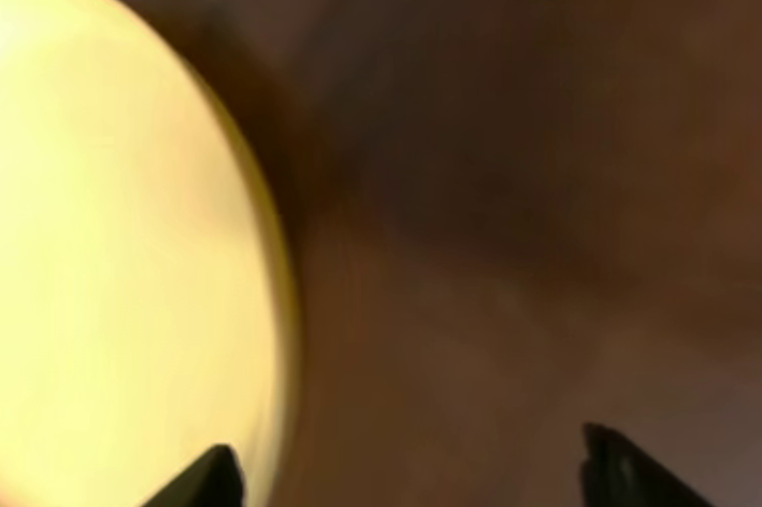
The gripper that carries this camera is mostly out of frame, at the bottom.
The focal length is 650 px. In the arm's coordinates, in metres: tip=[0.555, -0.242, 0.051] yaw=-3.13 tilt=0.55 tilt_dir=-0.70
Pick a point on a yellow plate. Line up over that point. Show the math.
Yellow plate: at (63, 275)
Spot straight below the gripper: (499, 392)
Error right in the image ≈ -0.135 m
Error up in the image ≈ 0.019 m
Image right, in the arm's axes = (cos(yaw), sin(yaw)) = (cos(-3.13), sin(-3.13)) = (-1.000, -0.012)
Image up, in the arm's axes = (-sin(yaw), cos(yaw)) = (0.012, -1.000)
Move = error right · image right + error up · image up = -0.135 · (-1.000, -0.012) + 0.019 · (0.012, -1.000) = (0.135, -0.017) m
Goal = tip + move = (0.555, -0.242) + (0.135, -0.017) = (0.690, -0.259) m
Distance to move = √(0.135² + (-0.017)²) = 0.136 m
Lined up before the move (within 0.02 m)? 0.136 ≥ 0.02, so no
